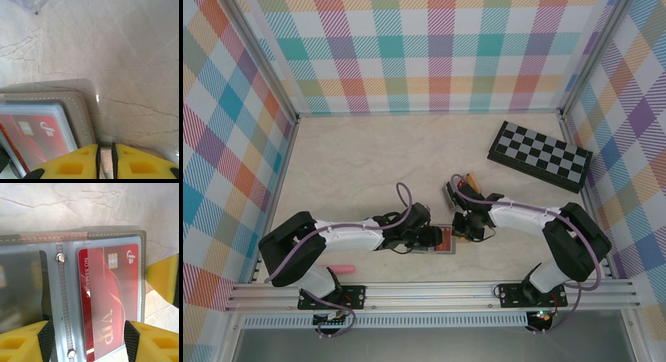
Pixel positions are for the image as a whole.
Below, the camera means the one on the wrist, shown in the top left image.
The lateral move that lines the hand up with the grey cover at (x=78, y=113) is 1.6 cm to the left.
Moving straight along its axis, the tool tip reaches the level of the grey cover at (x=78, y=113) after 0.5 cm.
